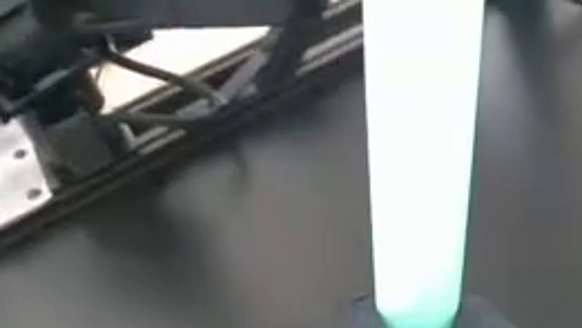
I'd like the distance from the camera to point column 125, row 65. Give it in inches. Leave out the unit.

20.4

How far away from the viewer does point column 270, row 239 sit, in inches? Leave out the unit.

17.0

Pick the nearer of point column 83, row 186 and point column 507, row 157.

point column 507, row 157

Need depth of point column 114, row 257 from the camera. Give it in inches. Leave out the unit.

18.0

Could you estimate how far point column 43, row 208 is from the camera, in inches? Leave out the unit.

19.3

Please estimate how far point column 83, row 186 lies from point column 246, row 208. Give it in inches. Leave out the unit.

4.7

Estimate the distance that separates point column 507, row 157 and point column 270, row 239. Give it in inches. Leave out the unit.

6.0

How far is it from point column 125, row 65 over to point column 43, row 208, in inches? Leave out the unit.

4.4

